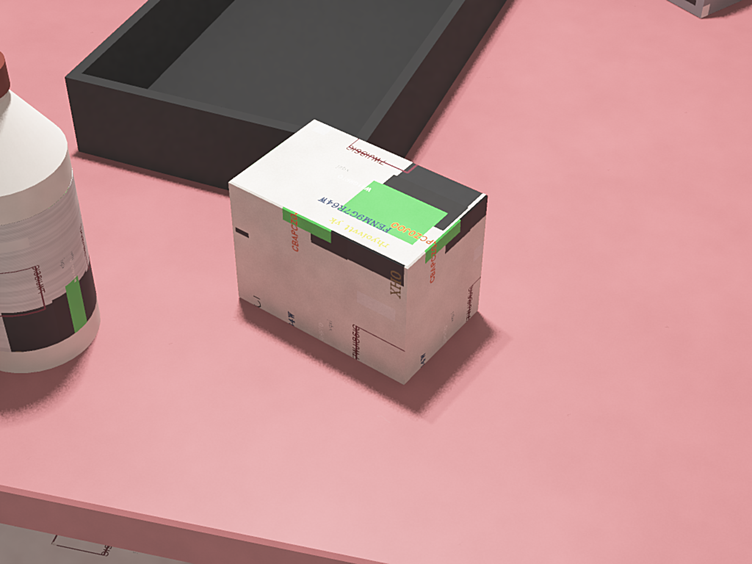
<question>How far off is the box @ column 358, row 247 from the spot at column 106, row 53? Tell me briefly.</question>
<answer>It comes to 26.4 cm.</answer>
<question>is the camera less than 200 cm away from the spot at column 56, row 92
(yes/no)</question>
<answer>yes</answer>
<question>How far back is the spot at column 106, row 53 relative to the box @ column 358, row 247, as seen by the camera? Tell me briefly.</question>
<answer>17.3 cm, approximately.</answer>
<question>Roughly how far is the spot at column 429, row 527 from the spot at column 53, row 109 in the actual scene? Tell me briefly.</question>
<answer>It comes to 40.6 cm.</answer>
<question>Measure the straight-line distance from the spot at column 362, row 173 to the spot at column 221, row 205. Tell me briefly.</question>
<answer>Close to 13.7 cm.</answer>
<question>How much is the distance from the spot at column 255, row 467 to the spot at column 56, row 92? Tell me briefly.</question>
<answer>My estimate is 35.3 cm.</answer>
